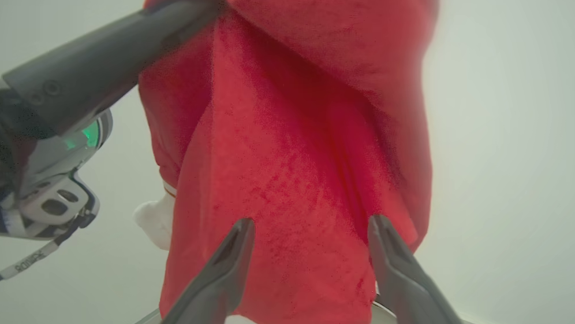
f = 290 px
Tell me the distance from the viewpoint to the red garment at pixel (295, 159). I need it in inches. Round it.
5 inches
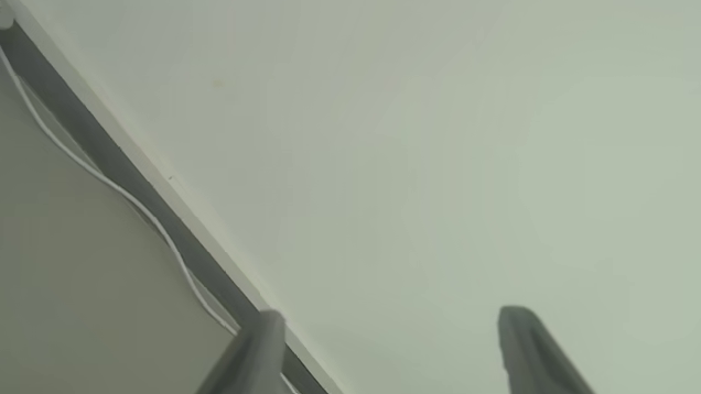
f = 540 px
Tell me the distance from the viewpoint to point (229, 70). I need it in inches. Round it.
26 inches
